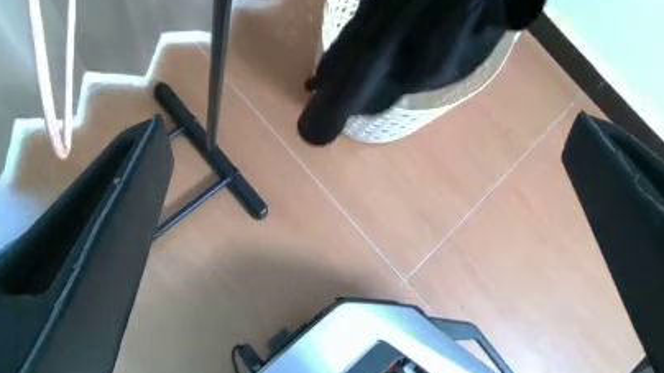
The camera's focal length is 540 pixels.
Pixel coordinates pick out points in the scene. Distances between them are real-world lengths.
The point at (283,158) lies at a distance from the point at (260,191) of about 0.1 meters.
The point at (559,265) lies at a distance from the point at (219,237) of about 0.9 meters.
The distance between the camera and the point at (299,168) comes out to 1.3 meters.
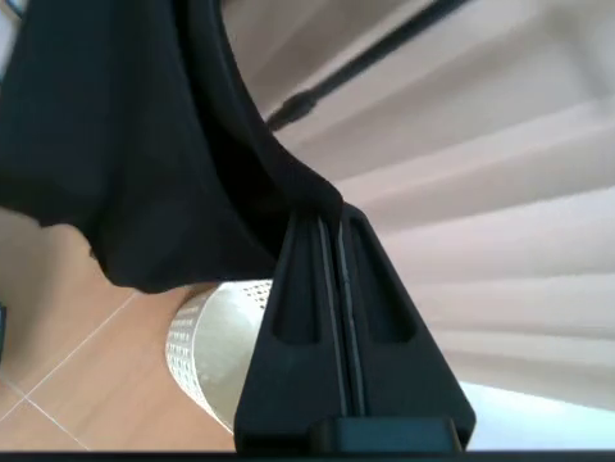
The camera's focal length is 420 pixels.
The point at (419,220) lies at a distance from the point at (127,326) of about 0.8 meters.
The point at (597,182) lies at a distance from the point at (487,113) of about 0.2 meters.
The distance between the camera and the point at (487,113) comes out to 0.7 meters.
